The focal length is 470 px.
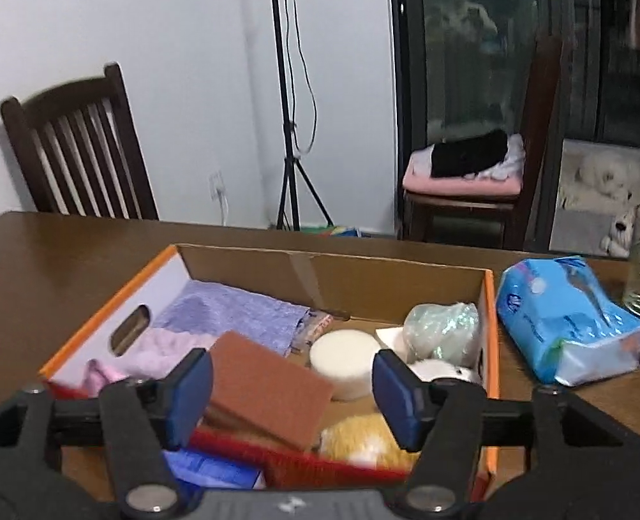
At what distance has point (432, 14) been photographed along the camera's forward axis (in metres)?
1.638

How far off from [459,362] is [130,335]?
29.4 cm

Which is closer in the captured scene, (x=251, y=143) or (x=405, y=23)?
(x=405, y=23)

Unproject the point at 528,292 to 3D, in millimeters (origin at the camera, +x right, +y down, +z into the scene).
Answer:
(194, 31, 412)

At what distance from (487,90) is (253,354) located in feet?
5.797

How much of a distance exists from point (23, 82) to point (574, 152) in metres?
3.013

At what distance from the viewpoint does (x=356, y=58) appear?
5.497 feet

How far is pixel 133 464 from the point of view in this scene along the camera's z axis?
0.065 meters

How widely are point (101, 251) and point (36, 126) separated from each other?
0.413 meters

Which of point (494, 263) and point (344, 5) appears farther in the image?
point (344, 5)

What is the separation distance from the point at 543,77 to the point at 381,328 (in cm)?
116.9

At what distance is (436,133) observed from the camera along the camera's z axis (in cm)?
190.1

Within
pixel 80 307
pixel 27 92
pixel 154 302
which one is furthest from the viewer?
pixel 27 92

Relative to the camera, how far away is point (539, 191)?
1791 mm

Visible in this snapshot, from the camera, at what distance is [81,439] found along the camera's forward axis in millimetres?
85

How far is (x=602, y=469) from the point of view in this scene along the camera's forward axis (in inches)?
2.22

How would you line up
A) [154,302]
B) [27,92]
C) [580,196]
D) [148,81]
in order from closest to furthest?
[154,302]
[27,92]
[148,81]
[580,196]

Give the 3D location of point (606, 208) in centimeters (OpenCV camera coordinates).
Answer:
(156.2, -26.6, 223.5)

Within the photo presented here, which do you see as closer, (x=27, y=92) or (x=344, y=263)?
(x=344, y=263)

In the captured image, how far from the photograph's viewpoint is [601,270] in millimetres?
516

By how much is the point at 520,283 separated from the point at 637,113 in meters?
3.327

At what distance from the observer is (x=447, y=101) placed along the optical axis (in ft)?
5.978

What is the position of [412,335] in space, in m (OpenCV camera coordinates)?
(0.076, 0.062, 0.382)
